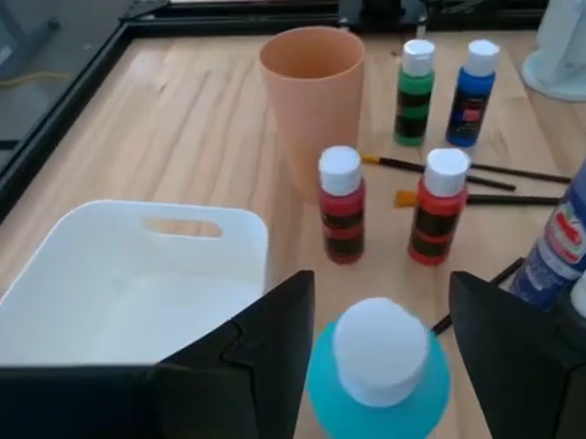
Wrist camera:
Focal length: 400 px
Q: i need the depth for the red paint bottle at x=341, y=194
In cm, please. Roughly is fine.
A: About 26 centimetres
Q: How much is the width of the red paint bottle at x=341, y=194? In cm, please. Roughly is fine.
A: About 3 centimetres
